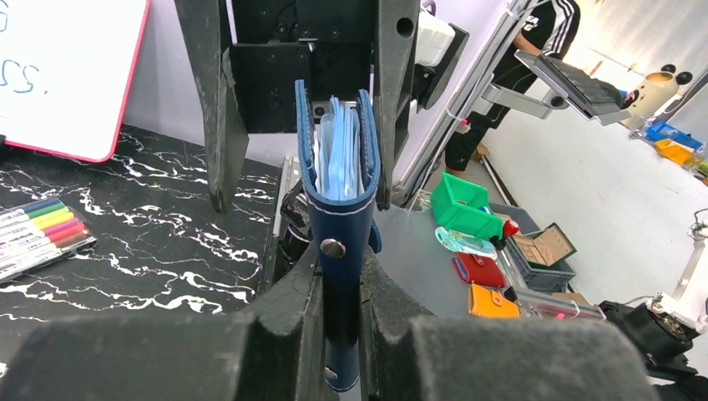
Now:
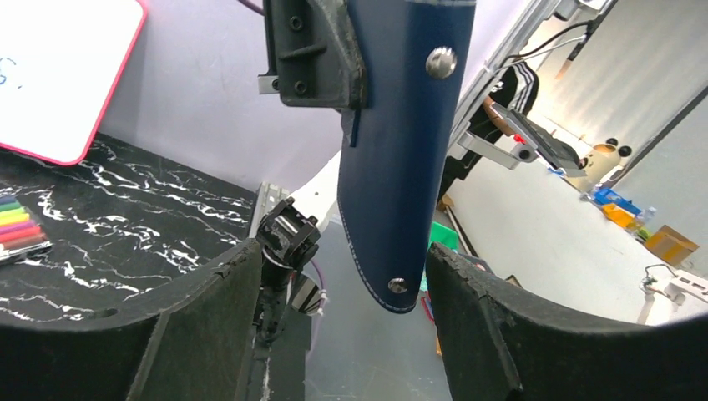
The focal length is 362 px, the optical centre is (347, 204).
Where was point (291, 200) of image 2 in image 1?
hidden
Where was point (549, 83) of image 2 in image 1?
[594, 9]
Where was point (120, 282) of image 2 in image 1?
[160, 268]
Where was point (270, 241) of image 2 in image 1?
[294, 219]
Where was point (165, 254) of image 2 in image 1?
[198, 238]
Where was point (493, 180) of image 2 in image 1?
[531, 124]
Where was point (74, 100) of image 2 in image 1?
[96, 99]
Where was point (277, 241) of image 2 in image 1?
[300, 219]
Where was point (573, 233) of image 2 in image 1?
[620, 174]
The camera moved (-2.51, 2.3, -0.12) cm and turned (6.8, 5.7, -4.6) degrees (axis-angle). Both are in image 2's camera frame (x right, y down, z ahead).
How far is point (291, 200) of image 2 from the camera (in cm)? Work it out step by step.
Match in image 1: hidden, so can't triangulate
Estimated depth ≈ 52.8 cm
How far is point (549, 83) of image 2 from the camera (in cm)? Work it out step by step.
Match in image 1: (594, 9)
Lens distortion: small
Without the rotation = (594, 9) rotated by (-6.8, -5.7, 4.6) degrees = (545, 87)
Shift in x = 545 - 549 = -4 px, too small to triangulate
Estimated depth ≈ 326.5 cm
